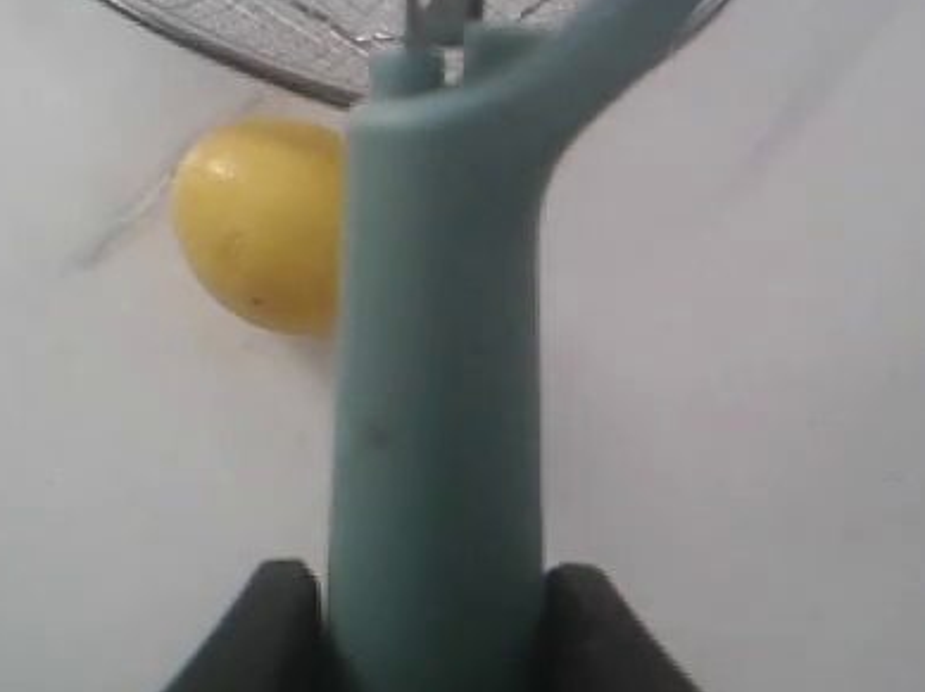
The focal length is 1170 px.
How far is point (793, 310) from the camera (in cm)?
36.3
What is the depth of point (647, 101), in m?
0.373
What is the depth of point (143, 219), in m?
0.359
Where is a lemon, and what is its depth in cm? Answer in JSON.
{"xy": [260, 184], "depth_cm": 30.7}
